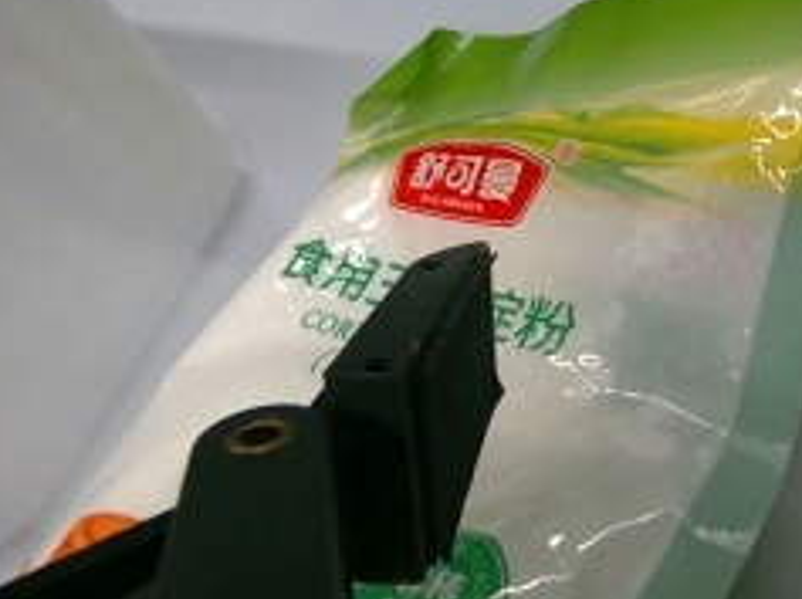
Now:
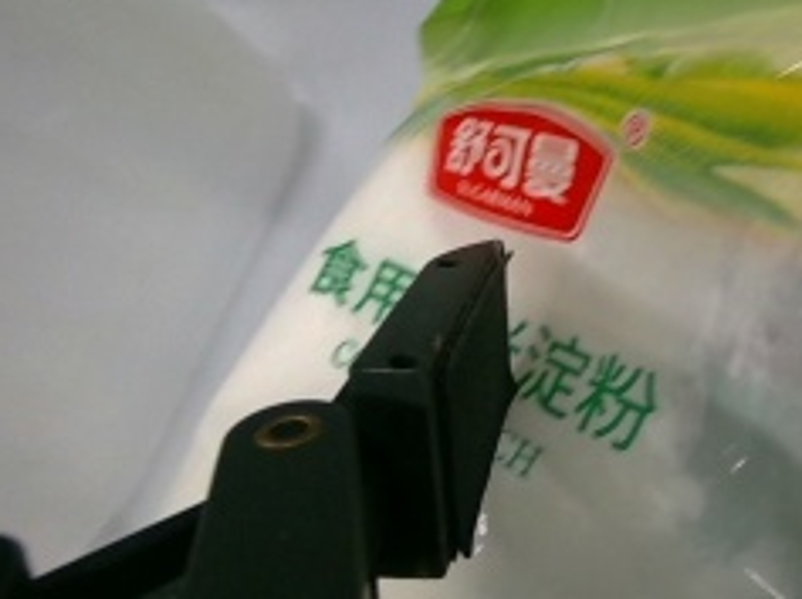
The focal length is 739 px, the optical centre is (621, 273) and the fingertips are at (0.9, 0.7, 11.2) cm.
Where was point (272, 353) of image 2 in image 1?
[239, 323]
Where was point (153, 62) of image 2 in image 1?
[132, 113]
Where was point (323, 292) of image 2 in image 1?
[293, 276]
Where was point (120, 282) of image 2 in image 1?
[74, 290]
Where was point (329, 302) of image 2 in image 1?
[299, 283]
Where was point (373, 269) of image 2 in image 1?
[339, 258]
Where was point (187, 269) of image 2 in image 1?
[130, 288]
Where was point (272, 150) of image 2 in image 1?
[211, 199]
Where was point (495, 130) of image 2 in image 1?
[454, 158]
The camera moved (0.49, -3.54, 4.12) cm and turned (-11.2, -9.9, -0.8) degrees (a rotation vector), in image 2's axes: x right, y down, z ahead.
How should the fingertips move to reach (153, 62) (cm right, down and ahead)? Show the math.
Same point in image 1: (132, 113)
Lens distortion: small
Without the rotation = (132, 113) rotated by (11.2, 9.9, 0.8) degrees = (278, -30)
Parallax in x = 278 - 153 = 125 px
Pixels from centre = 278 - 621 = -343 px
Depth = (focal length * move right - pixels from centre * move ahead) / parallax = (739 * 0.49 - (-343) * 4.12) / 125 = (362.11 - (-1413.16)) / 125 = 1775.27 / 125 = 14.2 cm
Right of the camera = (x - centre x) * depth / focal length = (153 - 621) * 14.2 / 739 = -9.0 cm
Down from the camera = (y - centre y) * depth / focal length = (62 - 273) * 14.2 / 739 = -4.1 cm
From the fingertips = (right, down, depth) - fingertips = (-9.0, -4.1, 14.2) - (0.9, 0.7, 11.2) = (-9.9, -4.8, 3.0) cm
Between the fingers? no
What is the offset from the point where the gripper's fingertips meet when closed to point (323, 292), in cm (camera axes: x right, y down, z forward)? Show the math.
Same point in image 1: (293, 276)
Lens distortion: small
Without the rotation = (293, 276) rotated by (11.2, 9.9, 0.8) degrees = (433, 130)
Parallax in y = 130 - 292 = -162 px
Pixels from centre = 130 - 273 = -143 px
Depth = (focal length * move down - pixels from centre * move ahead) / parallax = (739 * (-3.54) - (-143) * 4.12) / (-162) = (-2616.06 - (-589.16)) / (-162) = -2026.9 / (-162) = 12.5 cm
Right of the camera = (x - centre x) * depth / focal length = (323 - 621) * 12.5 / 739 = -5.0 cm
Down from the camera = (y - centre y) * depth / focal length = (292 - 273) * 12.5 / 739 = 0.3 cm
From the fingertips = (right, down, depth) - fingertips = (-5.0, 0.3, 12.5) - (0.9, 0.7, 11.2) = (-5.9, -0.4, 1.3) cm
Between the fingers? no
